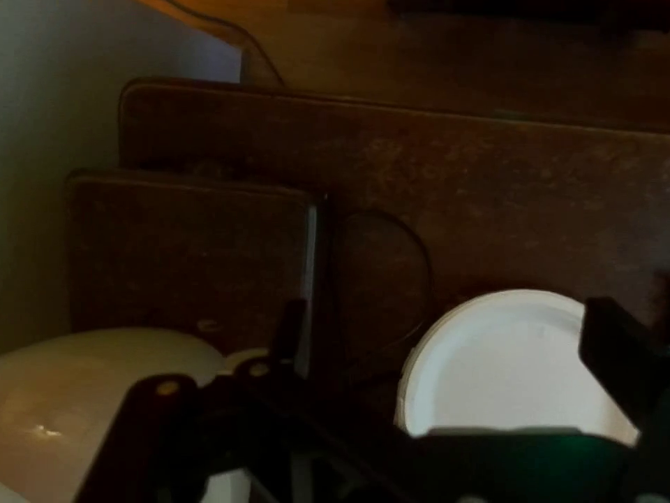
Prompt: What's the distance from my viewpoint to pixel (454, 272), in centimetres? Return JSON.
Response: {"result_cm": 57.6}

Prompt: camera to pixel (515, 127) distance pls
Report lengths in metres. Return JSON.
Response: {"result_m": 0.532}

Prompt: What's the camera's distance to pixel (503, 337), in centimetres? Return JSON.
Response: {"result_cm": 53.9}

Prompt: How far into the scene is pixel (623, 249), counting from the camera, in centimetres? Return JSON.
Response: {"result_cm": 53.9}

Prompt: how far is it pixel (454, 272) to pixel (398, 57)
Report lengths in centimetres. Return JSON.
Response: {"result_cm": 118.0}

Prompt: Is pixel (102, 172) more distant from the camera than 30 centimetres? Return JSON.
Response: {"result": true}

